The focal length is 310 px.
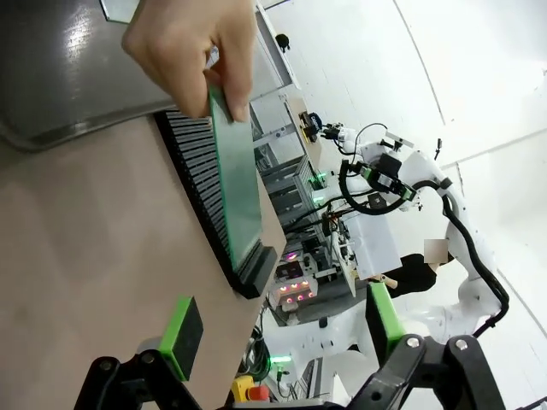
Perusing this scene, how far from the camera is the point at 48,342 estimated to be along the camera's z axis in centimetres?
21.3

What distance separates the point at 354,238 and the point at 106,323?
2555 mm

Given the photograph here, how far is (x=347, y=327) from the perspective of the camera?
816 millimetres

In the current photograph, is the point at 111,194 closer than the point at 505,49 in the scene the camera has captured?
Yes

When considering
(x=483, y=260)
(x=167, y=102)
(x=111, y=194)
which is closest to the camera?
(x=111, y=194)

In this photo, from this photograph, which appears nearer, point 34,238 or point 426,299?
point 34,238

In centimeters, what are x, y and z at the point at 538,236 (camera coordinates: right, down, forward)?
(394.2, 39.6, 340.4)

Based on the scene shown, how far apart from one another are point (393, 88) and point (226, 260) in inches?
161.40

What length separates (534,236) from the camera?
11.318 ft

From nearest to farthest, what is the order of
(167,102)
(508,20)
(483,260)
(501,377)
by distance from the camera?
(167,102), (483,260), (501,377), (508,20)

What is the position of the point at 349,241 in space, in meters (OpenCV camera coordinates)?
(0.676, 0.284, 2.714)

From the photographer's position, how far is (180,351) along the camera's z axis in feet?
0.39

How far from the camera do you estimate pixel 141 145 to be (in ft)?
1.48

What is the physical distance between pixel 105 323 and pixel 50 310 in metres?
0.07

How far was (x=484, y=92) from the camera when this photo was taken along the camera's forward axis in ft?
11.51

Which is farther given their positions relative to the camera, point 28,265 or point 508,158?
point 508,158

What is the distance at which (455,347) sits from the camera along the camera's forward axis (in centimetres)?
9.5

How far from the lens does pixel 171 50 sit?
0.18 m

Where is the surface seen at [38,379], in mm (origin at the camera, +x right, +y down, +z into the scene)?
(-207, 150, 184)

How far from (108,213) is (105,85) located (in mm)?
197

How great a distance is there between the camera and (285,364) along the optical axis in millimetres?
818

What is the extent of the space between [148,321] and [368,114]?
4.23m

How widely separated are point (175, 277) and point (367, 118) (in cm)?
413.3
